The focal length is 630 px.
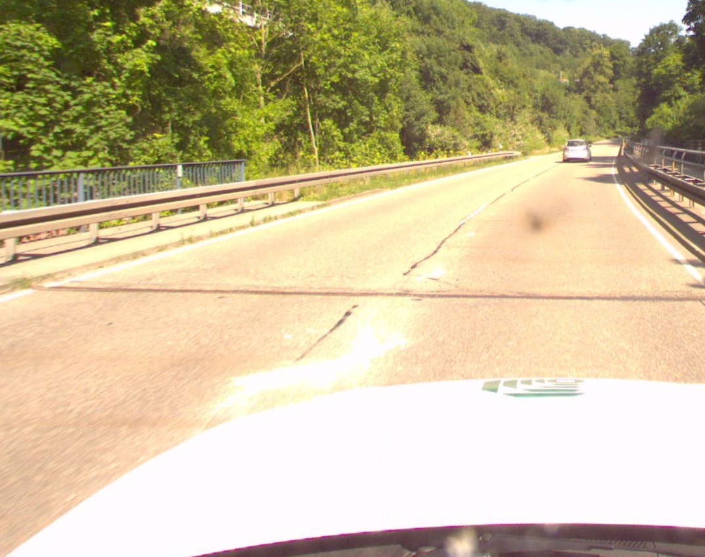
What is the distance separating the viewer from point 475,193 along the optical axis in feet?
58.4

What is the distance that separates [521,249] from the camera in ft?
28.5

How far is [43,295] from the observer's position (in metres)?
7.43

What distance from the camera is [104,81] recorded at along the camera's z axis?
13.9 metres

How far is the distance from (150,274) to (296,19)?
1703cm

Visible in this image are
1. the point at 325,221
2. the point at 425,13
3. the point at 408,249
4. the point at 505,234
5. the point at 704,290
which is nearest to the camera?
the point at 704,290

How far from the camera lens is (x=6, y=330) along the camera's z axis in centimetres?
624

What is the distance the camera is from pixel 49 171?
12547 millimetres

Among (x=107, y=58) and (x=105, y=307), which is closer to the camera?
(x=105, y=307)

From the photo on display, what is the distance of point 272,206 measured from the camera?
1480 cm

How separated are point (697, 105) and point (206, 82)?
67.4 m

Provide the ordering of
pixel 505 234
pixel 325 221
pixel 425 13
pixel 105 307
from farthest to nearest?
pixel 425 13 > pixel 325 221 > pixel 505 234 > pixel 105 307

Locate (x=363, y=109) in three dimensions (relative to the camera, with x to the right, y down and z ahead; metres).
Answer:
(0.43, -6.61, 25.54)

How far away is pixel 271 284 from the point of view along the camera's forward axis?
293 inches

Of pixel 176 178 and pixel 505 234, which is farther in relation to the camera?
pixel 176 178

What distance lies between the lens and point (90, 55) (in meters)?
13.5

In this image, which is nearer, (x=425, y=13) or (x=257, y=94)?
(x=257, y=94)

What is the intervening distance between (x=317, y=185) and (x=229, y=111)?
10.2 feet

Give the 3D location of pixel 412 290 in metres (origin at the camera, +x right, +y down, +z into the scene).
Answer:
(0.65, 0.13, 6.73)

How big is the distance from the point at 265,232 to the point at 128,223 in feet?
8.66

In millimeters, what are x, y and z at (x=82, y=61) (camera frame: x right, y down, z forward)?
(-4942, -4096, 13115)

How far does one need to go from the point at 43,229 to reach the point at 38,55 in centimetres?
430

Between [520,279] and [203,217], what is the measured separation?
7.27 metres
